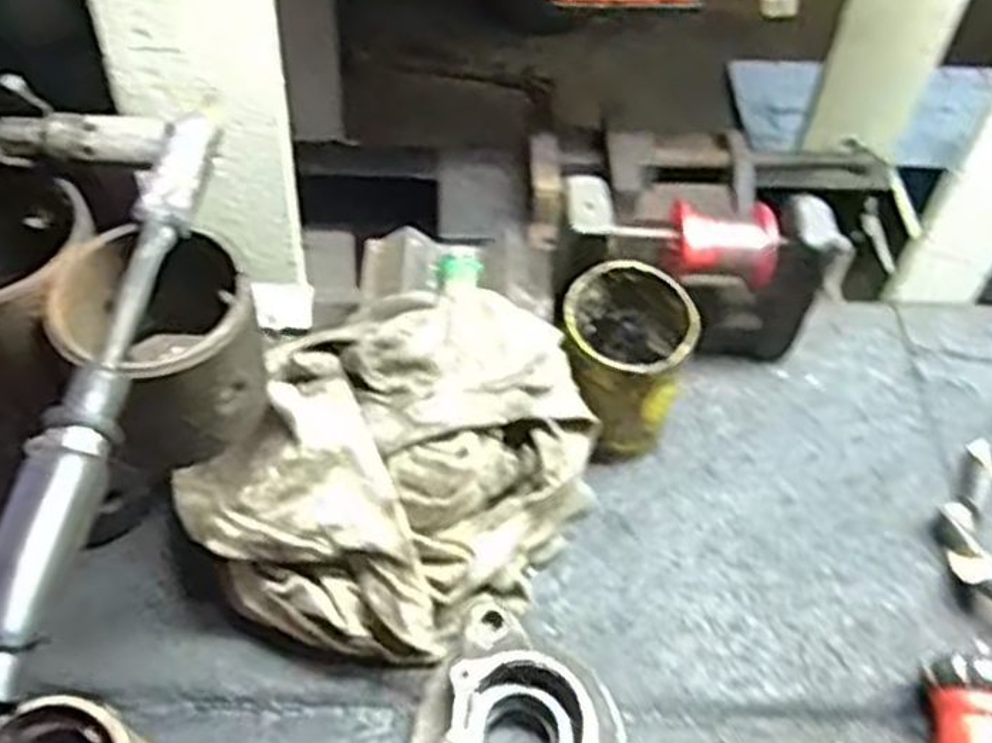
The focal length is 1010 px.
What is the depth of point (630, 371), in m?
0.585
